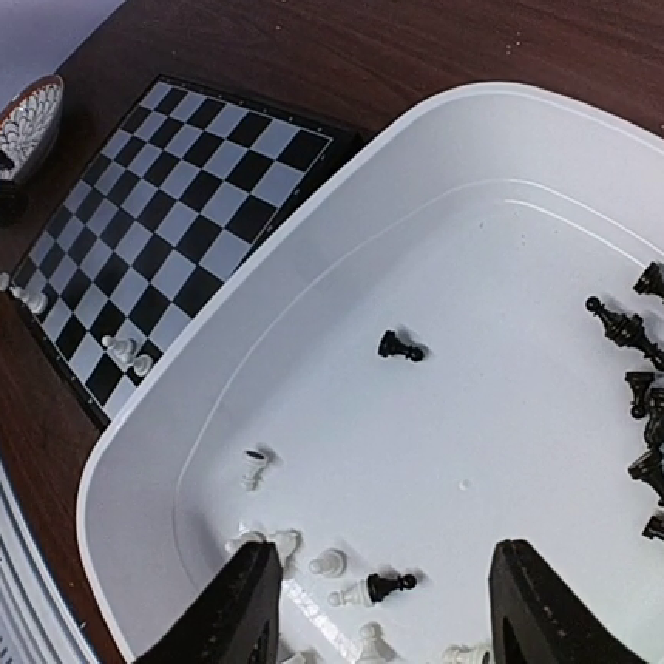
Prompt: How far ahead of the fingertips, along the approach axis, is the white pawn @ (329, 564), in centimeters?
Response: Close to 11.0 cm.

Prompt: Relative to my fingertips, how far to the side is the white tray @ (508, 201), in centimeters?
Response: Roughly 7.8 cm to the right for the white tray @ (508, 201).

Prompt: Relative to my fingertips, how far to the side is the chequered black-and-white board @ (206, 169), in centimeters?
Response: 13.9 cm to the left to line up with the chequered black-and-white board @ (206, 169).

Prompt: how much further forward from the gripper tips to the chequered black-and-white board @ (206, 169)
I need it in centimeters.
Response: Something like 33.8 cm.

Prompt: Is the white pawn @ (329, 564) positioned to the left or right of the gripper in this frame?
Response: It's left for the white pawn @ (329, 564).

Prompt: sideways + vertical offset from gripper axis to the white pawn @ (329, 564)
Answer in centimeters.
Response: To line the gripper up with the white pawn @ (329, 564) in its own frame, it should move 2.7 cm to the left and 14.8 cm down.

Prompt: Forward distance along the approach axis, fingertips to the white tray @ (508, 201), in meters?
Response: That'd be 0.243 m.

